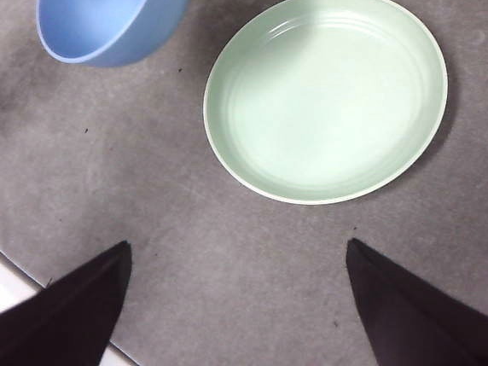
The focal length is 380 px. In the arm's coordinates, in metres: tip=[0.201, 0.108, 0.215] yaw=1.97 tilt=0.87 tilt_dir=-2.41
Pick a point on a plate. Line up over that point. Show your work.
Plate: at (326, 97)
Where the gripper would land: (329, 303)
Error right in the picture ~ 0.015 m
Error up in the picture ~ 0.169 m
Picture right, in the arm's axes = (cos(yaw), sin(yaw)) = (cos(1.97), sin(1.97)) = (-0.389, 0.921)
Picture up, in the arm's axes = (-sin(yaw), cos(yaw)) = (-0.921, -0.389)
Move = error right * picture right + error up * picture up = 0.015 * (-0.389, 0.921) + 0.169 * (-0.921, -0.389) = (-0.161, -0.052) m
Target = tip + move = (0.201, 0.108) + (-0.161, -0.052) = (0.040, 0.056) m
Length of the move = sqrt((-0.161)**2 + (-0.052)**2) = 0.169 m
Lined up to begin with (within 0.02 m)? 0.169 >= 0.02, so no
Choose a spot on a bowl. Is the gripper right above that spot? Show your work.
Bowl: at (113, 8)
Where the gripper would land: (329, 303)
Error right in the picture ~ -0.145 m
Error up in the picture ~ 0.233 m
Picture right, in the arm's axes = (cos(yaw), sin(yaw)) = (cos(1.97), sin(1.97)) = (-0.389, 0.921)
Picture up, in the arm's axes = (-sin(yaw), cos(yaw)) = (-0.921, -0.389)
Move = error right * picture right + error up * picture up = -0.145 * (-0.389, 0.921) + 0.233 * (-0.921, -0.389) = (-0.158, -0.224) m
Target = tip + move = (0.201, 0.108) + (-0.158, -0.224) = (0.043, -0.116) m
Length of the move = sqrt((-0.158)**2 + (-0.224)**2) = 0.274 m
Lined up (within 0.02 m)? 0.274 >= 0.02, so no
